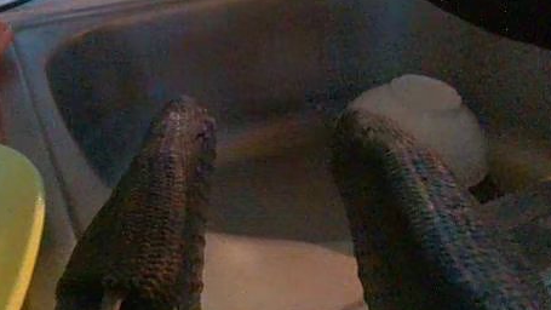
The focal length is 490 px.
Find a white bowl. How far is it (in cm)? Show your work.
Position in the image: (430, 118)
Edges: (380, 85), (487, 156)
Apparent span = sqrt((487 - 380)**2 + (156 - 85)**2) = 128 px
True span ~ 12.8 cm
Distance = focal length * true span / apparent span = 490 * 12.8 / 128 = 49.0 cm
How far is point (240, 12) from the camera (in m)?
0.50
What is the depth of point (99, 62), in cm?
42.9
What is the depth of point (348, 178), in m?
0.09
